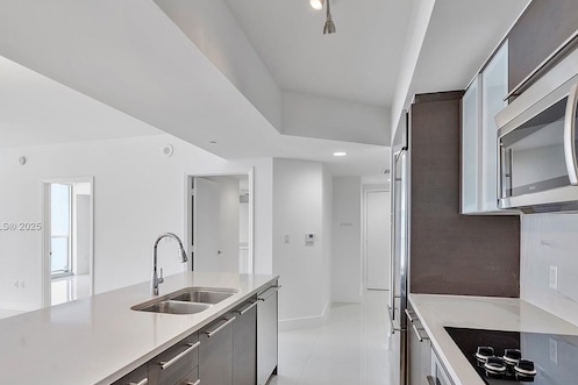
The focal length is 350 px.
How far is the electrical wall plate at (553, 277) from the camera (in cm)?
170.3
